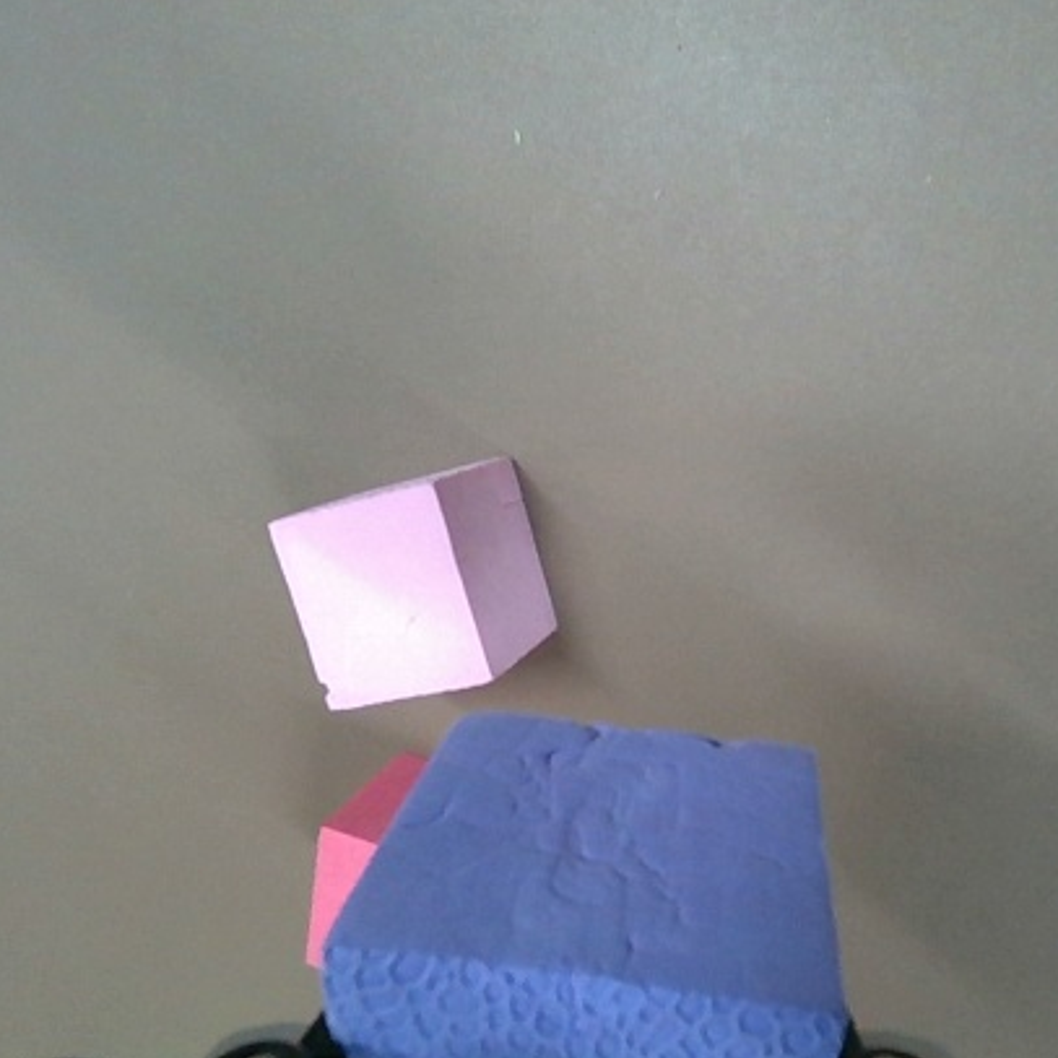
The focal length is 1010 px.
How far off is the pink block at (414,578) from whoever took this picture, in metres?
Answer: Roughly 0.301 metres.
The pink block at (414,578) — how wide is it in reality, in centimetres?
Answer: Roughly 7.9 centimetres.
